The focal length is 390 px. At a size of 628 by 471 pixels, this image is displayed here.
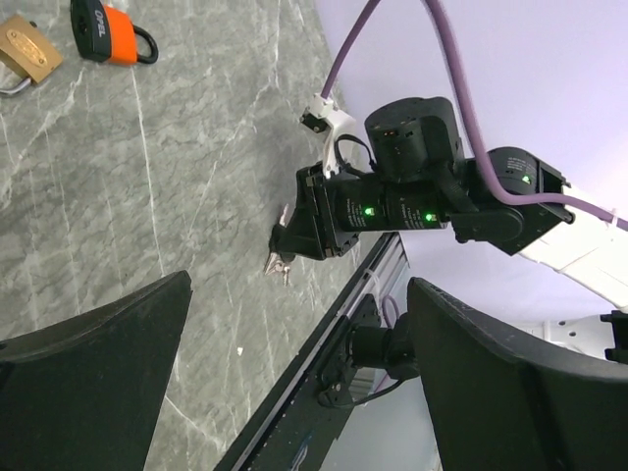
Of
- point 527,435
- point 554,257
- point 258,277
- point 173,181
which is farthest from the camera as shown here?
point 258,277

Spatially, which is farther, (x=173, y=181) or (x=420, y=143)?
(x=173, y=181)

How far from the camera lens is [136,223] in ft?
1.104

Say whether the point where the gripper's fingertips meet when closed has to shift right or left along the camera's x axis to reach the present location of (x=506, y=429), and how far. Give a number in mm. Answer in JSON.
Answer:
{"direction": "right", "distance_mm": 43}

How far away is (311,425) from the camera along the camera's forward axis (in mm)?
512

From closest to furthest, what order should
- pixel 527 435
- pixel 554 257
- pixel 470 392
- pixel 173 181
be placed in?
pixel 527 435 < pixel 470 392 < pixel 554 257 < pixel 173 181

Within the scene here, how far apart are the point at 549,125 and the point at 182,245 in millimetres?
569

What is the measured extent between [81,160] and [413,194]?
281 mm

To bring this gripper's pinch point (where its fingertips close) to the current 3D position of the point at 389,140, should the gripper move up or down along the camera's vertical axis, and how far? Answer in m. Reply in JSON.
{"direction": "up", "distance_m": 0.097}

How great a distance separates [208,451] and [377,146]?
33.5 cm

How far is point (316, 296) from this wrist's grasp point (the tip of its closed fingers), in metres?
0.412

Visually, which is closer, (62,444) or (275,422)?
(62,444)

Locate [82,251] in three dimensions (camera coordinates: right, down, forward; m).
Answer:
(-0.180, 0.011, 0.298)

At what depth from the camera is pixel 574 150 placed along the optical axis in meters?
0.591

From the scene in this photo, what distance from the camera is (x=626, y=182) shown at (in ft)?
1.902

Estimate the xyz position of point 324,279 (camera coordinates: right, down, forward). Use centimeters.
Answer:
(1.7, 6.2, 57.6)

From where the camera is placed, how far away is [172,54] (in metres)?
0.382

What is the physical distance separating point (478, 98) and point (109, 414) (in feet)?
2.199

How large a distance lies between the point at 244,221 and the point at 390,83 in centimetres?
39.8

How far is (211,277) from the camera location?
1.315 feet

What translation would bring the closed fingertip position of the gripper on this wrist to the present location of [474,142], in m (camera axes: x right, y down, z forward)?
(0.130, -0.091, 0.145)

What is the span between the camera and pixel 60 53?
11.23 inches

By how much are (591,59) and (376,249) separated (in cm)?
43.4

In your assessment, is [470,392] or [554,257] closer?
[470,392]

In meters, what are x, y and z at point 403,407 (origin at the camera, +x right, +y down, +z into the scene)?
(0.185, 0.345, 0.776)

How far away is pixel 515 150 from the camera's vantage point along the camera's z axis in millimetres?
329

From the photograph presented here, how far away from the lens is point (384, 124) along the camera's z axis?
0.312m
